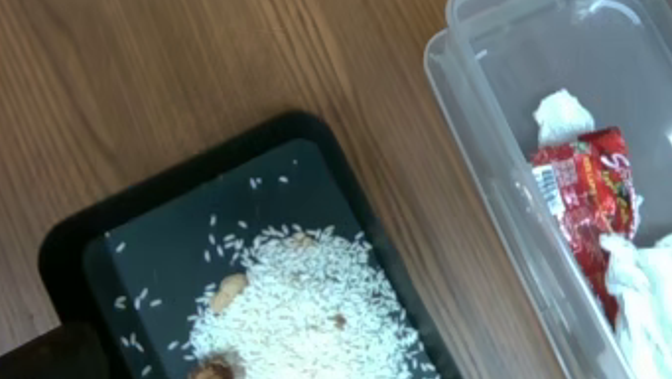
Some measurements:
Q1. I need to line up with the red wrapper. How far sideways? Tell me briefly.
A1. Just about 10.6 cm right.

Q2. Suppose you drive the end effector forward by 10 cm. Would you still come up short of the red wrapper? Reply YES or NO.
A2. YES.

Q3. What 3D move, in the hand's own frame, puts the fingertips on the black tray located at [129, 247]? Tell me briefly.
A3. Shift 17.9 cm left, 16.9 cm down and 25.6 cm forward.

